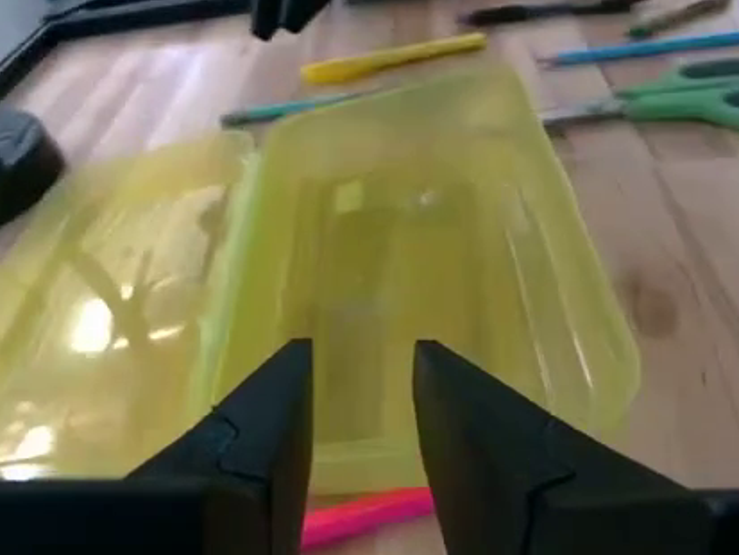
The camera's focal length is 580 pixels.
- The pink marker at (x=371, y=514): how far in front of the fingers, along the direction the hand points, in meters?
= 0.06
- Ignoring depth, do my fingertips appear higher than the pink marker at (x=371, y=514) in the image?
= yes
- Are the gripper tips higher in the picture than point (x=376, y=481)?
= yes
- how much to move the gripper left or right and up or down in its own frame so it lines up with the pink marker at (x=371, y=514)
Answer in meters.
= 0.01 to the right, 0.09 down
